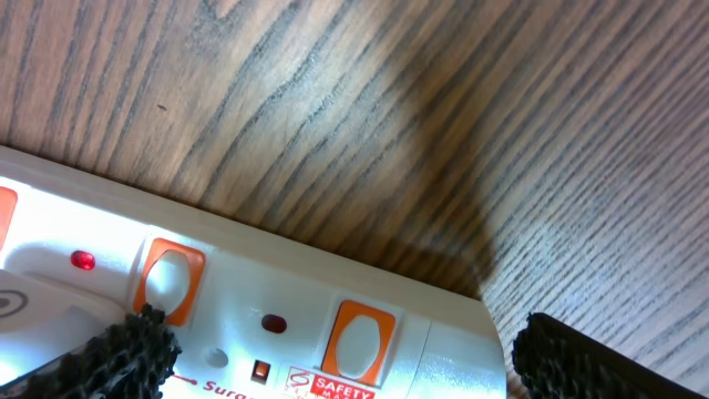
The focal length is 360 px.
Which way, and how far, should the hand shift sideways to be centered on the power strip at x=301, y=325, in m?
Maybe 0.013 m to the left.
